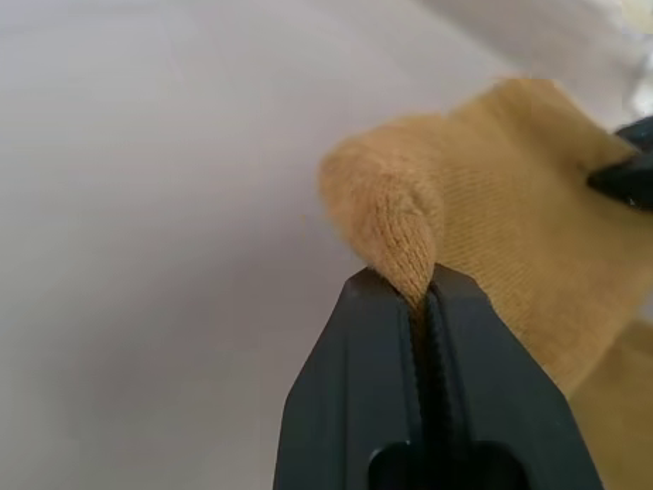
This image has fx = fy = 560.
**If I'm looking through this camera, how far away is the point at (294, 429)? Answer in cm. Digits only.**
6.2

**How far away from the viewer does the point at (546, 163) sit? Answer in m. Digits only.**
0.176

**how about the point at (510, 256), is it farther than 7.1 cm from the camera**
yes

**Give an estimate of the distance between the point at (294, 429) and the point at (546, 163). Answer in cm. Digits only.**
14.4

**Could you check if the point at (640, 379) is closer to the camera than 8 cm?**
no

